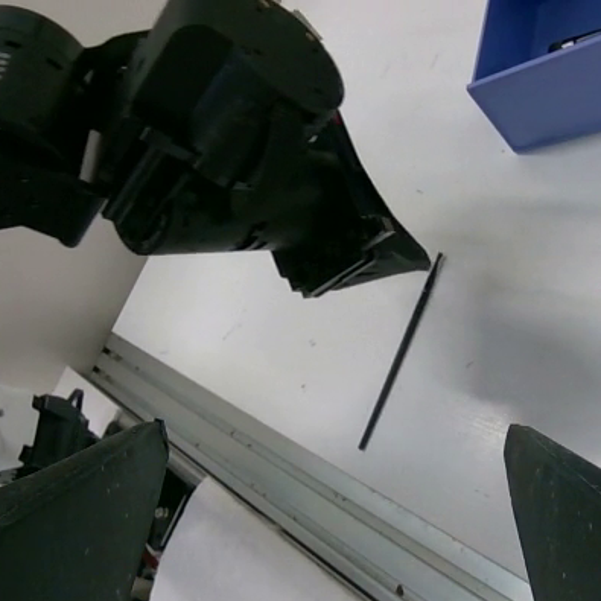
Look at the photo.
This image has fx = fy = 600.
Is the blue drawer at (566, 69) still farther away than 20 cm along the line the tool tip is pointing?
yes

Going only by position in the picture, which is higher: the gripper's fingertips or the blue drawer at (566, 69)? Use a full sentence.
In the picture, the blue drawer at (566, 69) appears higher than the gripper's fingertips.

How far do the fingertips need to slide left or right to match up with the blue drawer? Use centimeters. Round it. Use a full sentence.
Measured left/right from the fingertips, the blue drawer sits 14 cm to the right.

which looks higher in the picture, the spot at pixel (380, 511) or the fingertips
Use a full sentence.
The fingertips are higher in the picture.

